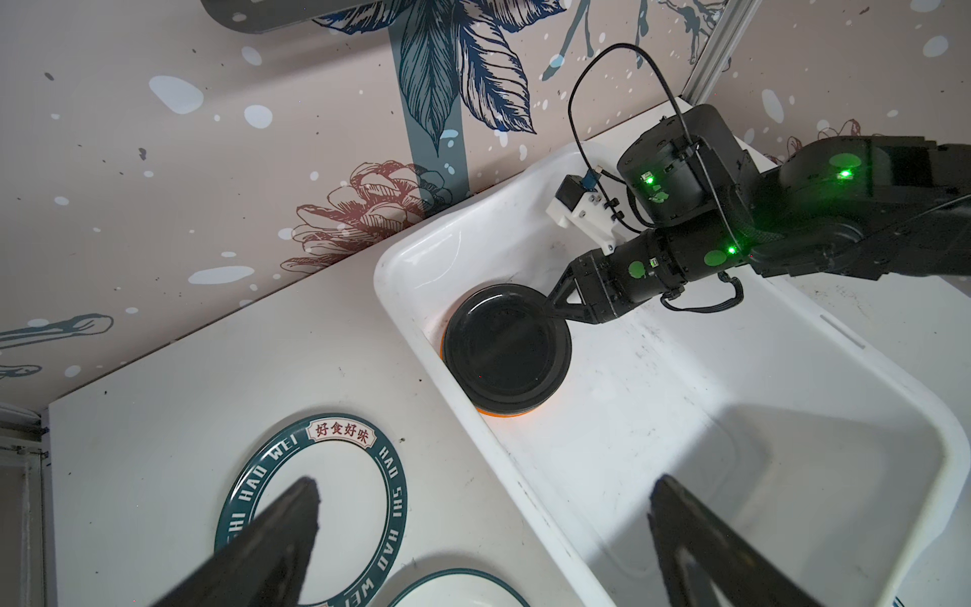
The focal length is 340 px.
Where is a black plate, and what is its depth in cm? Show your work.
Pixel: (507, 348)
Endpoints: (469, 298), (547, 398)
Apparent span = sqrt((547 - 469)**2 + (398 - 298)**2) = 127 px
Real span ~ 14.8 cm
Depth = focal length * real span / apparent span = 340 * 14.8 / 127 = 39.6 cm
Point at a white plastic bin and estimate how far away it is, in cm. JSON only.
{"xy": [746, 399], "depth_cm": 39.4}
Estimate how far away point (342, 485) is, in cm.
36.3
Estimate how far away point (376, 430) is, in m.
0.377
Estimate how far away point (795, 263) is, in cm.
22.7
